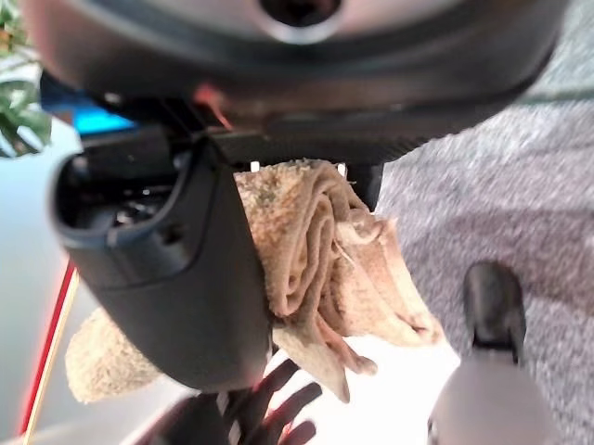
The depth of pixel (522, 256) minus the depth of pixel (196, 109) comes out to 35.3 centimeters.
In the real scene, pixel (273, 345) and pixel (290, 198) are separated by 5.9 centimeters, point to point.
Seen from the camera, pixel (323, 197) lies at a depth of 9.5 centimeters.
Pixel (436, 153) sits 48.0 centimeters from the camera.
